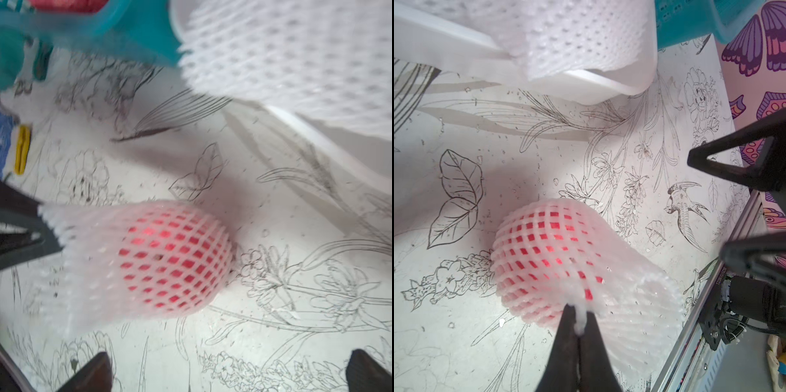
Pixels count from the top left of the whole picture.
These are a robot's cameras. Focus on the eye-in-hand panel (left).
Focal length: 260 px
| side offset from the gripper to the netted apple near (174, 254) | 3.6 centimetres left |
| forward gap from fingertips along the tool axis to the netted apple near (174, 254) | 7.5 centimetres |
